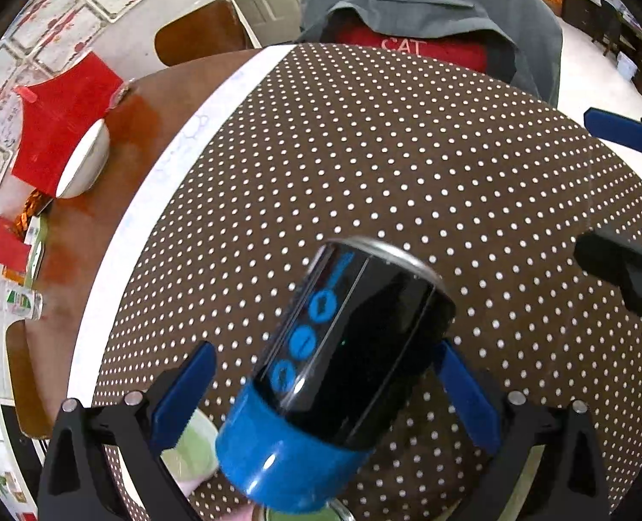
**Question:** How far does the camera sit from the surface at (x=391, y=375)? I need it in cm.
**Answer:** 8.1 centimeters or so.

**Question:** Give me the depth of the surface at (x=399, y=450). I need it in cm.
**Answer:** Approximately 11.3 centimeters.

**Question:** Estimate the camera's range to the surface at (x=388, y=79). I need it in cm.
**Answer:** Approximately 19.1 centimeters.

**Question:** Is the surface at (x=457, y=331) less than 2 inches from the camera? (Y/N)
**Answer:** N.

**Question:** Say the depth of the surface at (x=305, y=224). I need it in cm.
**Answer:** Somewhere near 16.9 centimeters.

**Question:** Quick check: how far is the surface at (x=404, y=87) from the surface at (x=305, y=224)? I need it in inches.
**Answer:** Close to 5.9 inches.

